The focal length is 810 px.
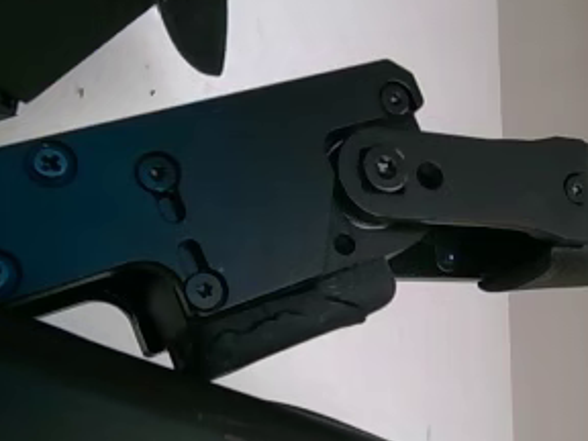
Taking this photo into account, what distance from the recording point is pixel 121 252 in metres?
0.078

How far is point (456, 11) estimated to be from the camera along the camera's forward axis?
2.136 ft

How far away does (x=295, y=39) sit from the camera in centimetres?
41.8

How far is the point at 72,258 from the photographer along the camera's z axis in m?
0.077

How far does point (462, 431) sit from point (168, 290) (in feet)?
1.599

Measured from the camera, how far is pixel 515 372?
622mm

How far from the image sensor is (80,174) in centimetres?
7.9

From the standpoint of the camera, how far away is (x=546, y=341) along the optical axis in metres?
0.617

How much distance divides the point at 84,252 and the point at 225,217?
14mm

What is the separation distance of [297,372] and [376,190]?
11.31 inches

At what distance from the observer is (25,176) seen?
0.077 m

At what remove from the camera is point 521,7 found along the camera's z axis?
730mm

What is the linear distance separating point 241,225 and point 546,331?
580 mm

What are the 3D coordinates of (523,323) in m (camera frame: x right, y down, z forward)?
(0.185, 0.083, 0.629)

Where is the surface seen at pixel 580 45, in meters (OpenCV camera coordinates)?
(0.252, -0.155, 0.690)

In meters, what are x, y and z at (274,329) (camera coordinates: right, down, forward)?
(-0.002, 0.011, 0.085)
